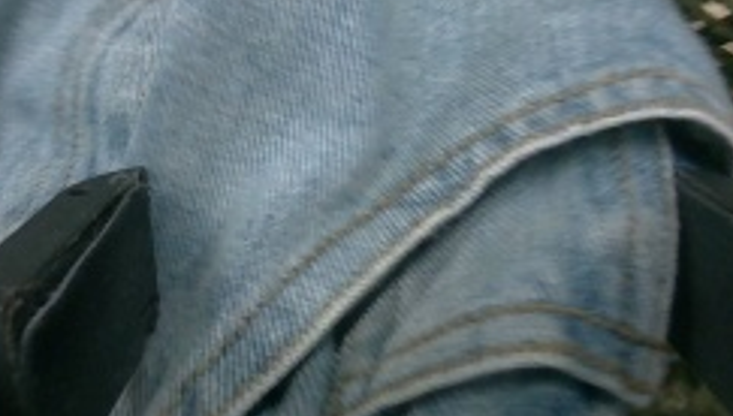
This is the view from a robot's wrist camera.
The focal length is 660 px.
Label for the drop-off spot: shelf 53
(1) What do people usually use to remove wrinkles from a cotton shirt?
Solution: A clothes iron
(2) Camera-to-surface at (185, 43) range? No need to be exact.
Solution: 4 inches
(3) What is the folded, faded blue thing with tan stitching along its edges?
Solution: It is a piece of denim clothing.
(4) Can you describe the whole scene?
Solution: Light blue denim fills most of the view, lying in folds with stitched hems running across it. A dark gripper finger shows on each side, and the image is somewhat blurry. Small bits of a patterned background are visible at the right-hand corners.
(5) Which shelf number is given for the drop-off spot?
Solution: The drop-off spot is shelf 53.
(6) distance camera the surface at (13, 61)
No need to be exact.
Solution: 6 inches
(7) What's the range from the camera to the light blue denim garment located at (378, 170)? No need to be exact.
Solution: 4 inches
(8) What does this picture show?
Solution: It shows a close-up of faded blue denim with tan stitching, with dark gripper fingers at the left and right edges.
